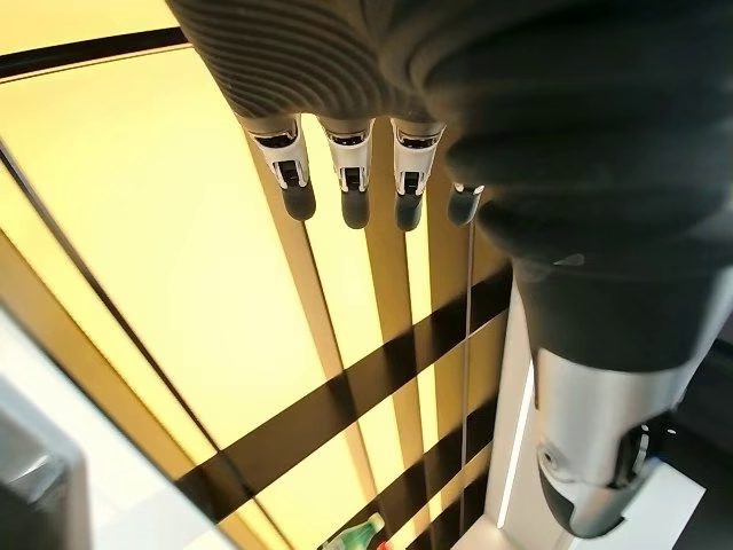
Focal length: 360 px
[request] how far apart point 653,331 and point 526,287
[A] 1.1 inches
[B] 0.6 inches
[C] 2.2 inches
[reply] A
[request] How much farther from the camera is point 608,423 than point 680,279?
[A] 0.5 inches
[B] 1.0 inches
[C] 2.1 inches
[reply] B
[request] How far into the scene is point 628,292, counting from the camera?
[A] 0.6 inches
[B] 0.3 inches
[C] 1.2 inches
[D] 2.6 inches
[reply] D
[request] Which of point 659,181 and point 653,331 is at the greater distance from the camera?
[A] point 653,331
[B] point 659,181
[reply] A
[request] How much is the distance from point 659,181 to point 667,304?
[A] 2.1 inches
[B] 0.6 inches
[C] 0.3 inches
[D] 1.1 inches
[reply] D
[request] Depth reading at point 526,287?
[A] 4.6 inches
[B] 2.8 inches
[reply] B
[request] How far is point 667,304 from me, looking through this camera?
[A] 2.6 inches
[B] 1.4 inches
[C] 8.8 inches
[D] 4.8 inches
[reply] A
